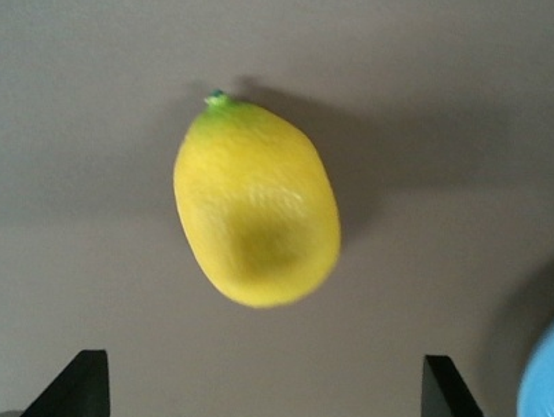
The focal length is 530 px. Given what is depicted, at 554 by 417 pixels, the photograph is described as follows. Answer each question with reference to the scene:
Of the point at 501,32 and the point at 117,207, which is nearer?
the point at 501,32

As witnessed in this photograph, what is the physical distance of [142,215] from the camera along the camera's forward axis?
0.886 feet

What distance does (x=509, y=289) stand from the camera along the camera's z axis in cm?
26.6

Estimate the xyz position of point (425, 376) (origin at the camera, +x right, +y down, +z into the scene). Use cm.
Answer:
(4.1, 4.6, 14.7)

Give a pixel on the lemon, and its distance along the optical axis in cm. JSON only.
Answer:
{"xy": [255, 205], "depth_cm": 19.1}

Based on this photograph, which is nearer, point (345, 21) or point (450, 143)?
point (345, 21)

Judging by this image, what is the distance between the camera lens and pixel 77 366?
0.464 feet

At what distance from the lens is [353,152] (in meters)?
0.236

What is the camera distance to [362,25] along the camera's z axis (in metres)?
0.205

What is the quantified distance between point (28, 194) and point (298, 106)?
0.146 meters

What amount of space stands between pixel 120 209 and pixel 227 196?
0.099 meters

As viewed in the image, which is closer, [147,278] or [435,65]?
[435,65]

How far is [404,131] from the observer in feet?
0.745

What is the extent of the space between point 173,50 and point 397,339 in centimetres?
19.1

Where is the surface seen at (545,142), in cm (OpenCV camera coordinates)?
(11.5, -2.8, 22.1)

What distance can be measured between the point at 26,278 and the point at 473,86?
255mm

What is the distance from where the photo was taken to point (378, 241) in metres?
0.260

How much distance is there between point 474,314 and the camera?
277 millimetres
